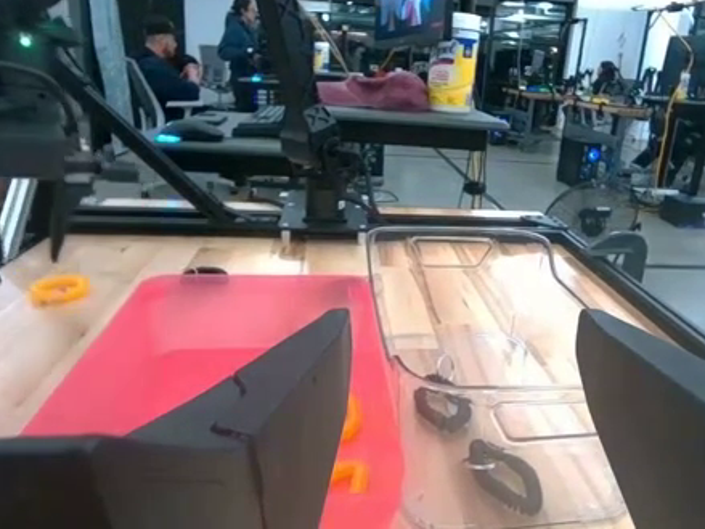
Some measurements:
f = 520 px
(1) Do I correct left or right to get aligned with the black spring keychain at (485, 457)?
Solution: right
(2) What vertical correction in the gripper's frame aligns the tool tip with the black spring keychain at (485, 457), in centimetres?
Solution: down: 21.0
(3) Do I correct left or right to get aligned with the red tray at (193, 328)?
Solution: left
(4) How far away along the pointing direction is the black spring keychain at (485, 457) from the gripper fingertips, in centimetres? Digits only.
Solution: 18.8
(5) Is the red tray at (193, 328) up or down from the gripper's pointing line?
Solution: down
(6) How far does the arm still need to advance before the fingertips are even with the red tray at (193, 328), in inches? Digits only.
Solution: 11.5
